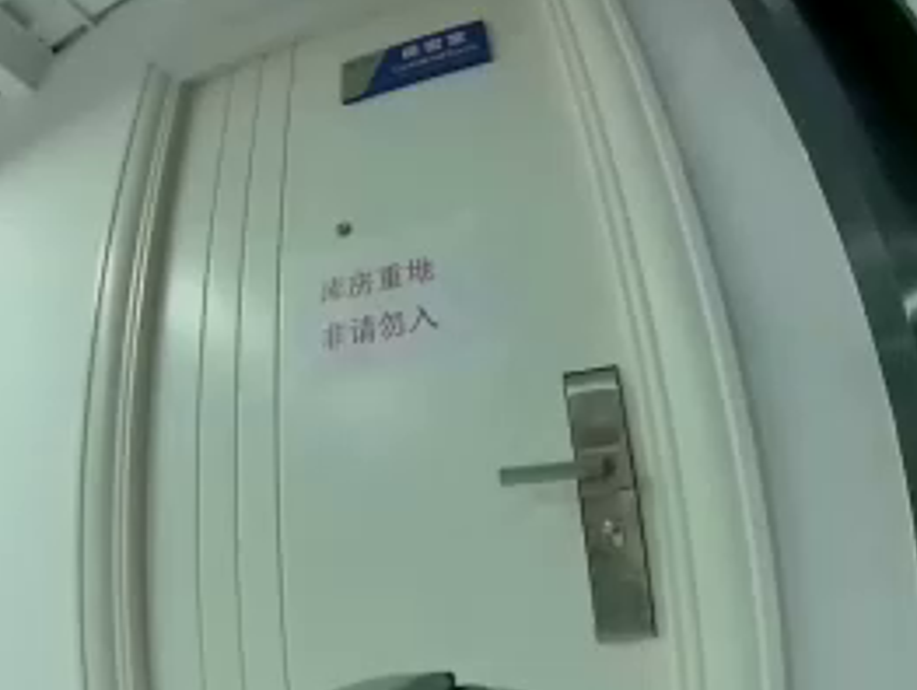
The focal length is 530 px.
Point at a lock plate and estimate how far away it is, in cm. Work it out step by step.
Position in the image: (603, 502)
Edge pixels: (590, 369), (629, 639)
Size in pixels = √((629 − 590)² + (639 − 369)²) = 273 px
True size ≈ 33.6 cm
Distance from the camera = focal length × true size ÷ size in pixels = 530 × 33.6 ÷ 273 = 65.2 cm
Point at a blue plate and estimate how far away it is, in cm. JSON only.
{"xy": [411, 61], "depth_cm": 86.2}
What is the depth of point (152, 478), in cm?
83.2
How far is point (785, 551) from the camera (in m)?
0.526
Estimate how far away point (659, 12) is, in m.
0.715
